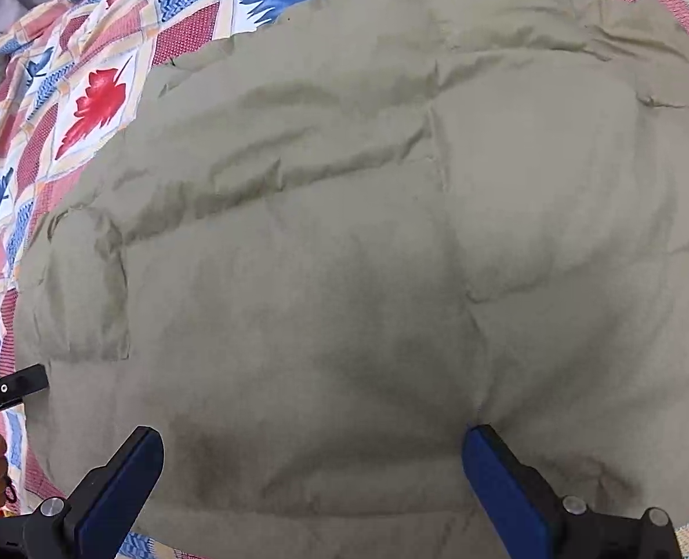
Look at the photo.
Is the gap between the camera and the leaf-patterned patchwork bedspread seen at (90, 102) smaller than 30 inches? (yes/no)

yes

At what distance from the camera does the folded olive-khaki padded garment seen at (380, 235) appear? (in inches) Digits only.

5.2

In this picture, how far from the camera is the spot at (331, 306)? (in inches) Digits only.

5.2

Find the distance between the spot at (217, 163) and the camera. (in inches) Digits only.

6.2

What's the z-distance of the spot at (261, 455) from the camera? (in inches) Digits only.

5.2

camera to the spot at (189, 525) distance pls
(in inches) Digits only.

5.3

